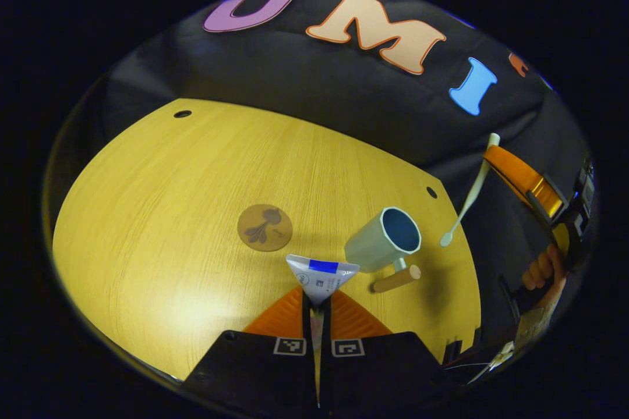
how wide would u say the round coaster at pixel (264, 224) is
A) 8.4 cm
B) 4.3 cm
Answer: A) 8.4 cm
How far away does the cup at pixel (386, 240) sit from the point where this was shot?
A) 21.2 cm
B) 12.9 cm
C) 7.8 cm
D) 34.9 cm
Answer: A) 21.2 cm
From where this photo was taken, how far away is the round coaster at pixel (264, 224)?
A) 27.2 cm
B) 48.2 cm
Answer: A) 27.2 cm
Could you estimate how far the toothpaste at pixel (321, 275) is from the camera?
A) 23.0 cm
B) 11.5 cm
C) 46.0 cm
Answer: B) 11.5 cm
